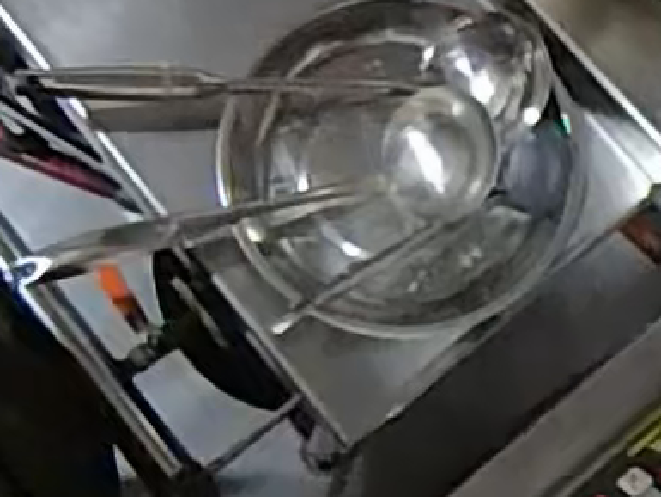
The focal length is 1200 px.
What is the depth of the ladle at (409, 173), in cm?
83.0
